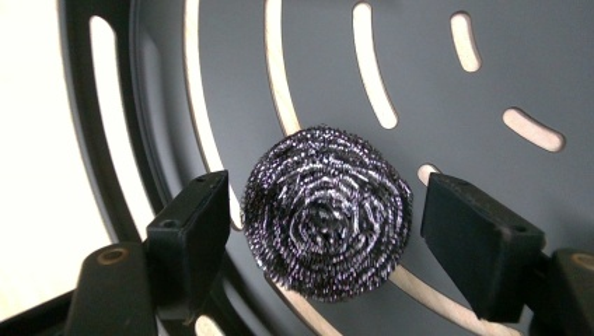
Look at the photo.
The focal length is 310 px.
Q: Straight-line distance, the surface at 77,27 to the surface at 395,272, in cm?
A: 16.4 cm
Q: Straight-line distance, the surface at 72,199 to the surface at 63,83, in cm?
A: 6.2 cm
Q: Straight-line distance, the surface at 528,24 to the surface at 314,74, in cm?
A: 9.0 cm
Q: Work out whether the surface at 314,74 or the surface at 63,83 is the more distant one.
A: The surface at 63,83
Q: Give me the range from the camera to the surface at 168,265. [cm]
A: 6.5 cm
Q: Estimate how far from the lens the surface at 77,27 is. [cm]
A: 11.8 cm
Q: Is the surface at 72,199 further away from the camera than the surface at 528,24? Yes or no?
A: Yes
